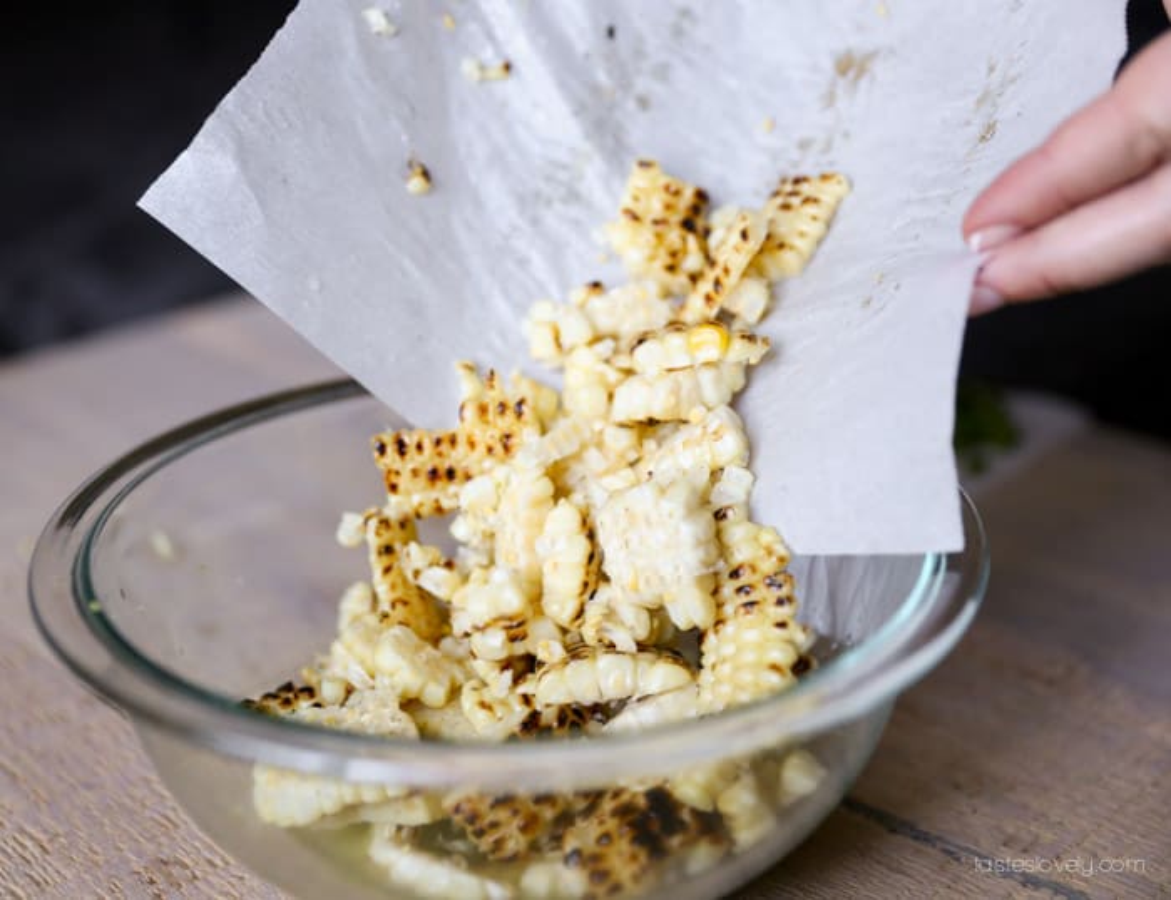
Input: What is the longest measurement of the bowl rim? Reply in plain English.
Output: The longest side of the bowl rim is approximately 23.5 centimeters.
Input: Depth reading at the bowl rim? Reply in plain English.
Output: The bowl rim appears at a camera distance of 50.3 centimeters.
